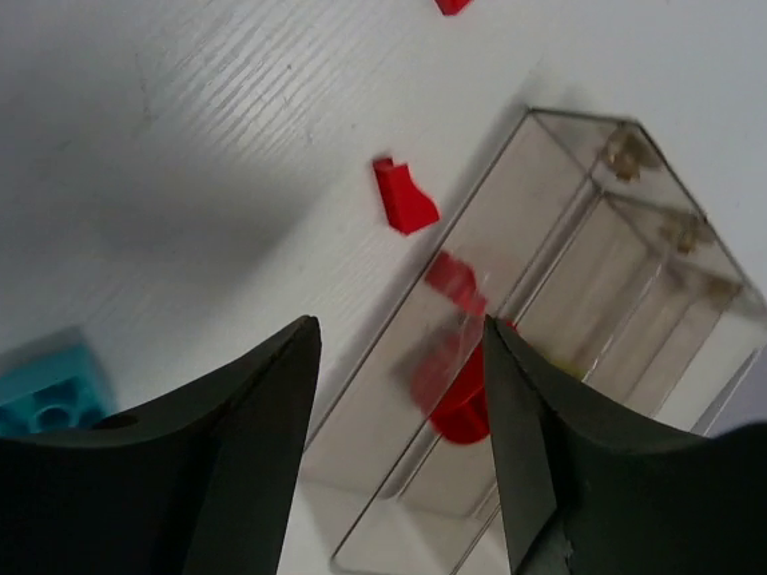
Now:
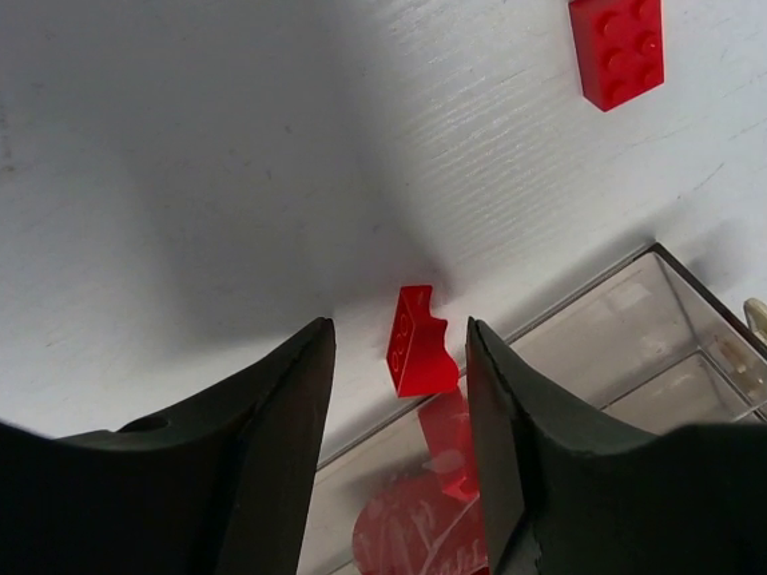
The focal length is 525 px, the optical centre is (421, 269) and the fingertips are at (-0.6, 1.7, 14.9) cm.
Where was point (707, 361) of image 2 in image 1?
[616, 203]
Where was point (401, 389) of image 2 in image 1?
[403, 231]
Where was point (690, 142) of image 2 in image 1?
[518, 32]
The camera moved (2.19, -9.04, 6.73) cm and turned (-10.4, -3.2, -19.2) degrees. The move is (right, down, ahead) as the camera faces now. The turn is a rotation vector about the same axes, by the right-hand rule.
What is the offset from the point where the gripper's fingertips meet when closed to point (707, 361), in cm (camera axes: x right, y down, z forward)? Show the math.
In image 1: (616, 203)
Lens distortion: small
With the camera's turn undone = (616, 203) rotated by (10.4, 3.2, 19.2) degrees = (684, 180)
Disparity in y = 180 - 361 = -181 px
Pixels from centre = 180 - 269 = -89 px
Depth = (focal length × move down - pixels from centre × move ahead) / disparity = (525 × (-9.04) - (-89) × 6.73) / (-181) = (-4746 - (-598.97)) / (-181) = -4147.03 / (-181) = 22.9 cm
Right of the camera = (x - centre x) × depth / focal length = (707 - 421) × 22.9 / 525 = 12.5 cm
Down from the camera = (y - centre y) × depth / focal length = (361 - 269) × 22.9 / 525 = 4.0 cm
Offset = (right, down, depth) - fingertips = (12.5, 4.0, 22.9) - (-0.6, 1.7, 14.9) = (13.1, 2.3, 8.0) cm
If I closed now, would that point be between the fingertips? no
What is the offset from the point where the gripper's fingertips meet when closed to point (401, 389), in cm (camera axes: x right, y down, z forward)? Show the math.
In image 1: (403, 231)
Lens distortion: small
With the camera's turn undone = (403, 231) rotated by (10.4, 3.2, 19.2) degrees = (462, 136)
Disparity in y = 136 - 389 = -253 px
Pixels from centre = 136 - 269 = -133 px
Depth = (focal length × move down - pixels from centre × move ahead) / disparity = (525 × (-9.04) - (-133) × 6.73) / (-253) = (-4746 - (-895.09)) / (-253) = -3850.91 / (-253) = 15.2 cm
Right of the camera = (x - centre x) × depth / focal length = (401 - 421) × 15.2 / 525 = -0.6 cm
Down from the camera = (y - centre y) × depth / focal length = (389 - 269) × 15.2 / 525 = 3.5 cm
Offset = (right, down, depth) - fingertips = (-0.6, 3.5, 15.2) - (-0.6, 1.7, 14.9) = (0.0, 1.8, 0.3) cm
If I closed now, would that point be between the fingertips? maybe
